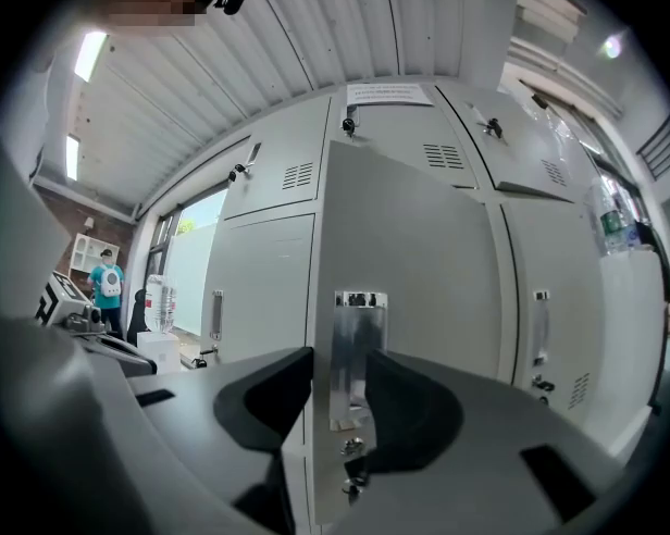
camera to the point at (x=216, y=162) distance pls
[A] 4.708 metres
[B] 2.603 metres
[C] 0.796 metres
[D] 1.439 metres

D

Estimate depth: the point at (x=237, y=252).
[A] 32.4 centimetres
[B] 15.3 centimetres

A

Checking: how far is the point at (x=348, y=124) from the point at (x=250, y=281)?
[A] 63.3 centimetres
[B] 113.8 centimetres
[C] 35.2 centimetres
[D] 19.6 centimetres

C

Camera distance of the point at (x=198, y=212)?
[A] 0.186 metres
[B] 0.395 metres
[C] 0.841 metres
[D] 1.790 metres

D

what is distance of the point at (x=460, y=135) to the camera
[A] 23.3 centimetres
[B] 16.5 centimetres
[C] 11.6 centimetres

A

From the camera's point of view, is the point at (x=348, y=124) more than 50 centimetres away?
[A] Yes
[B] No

B

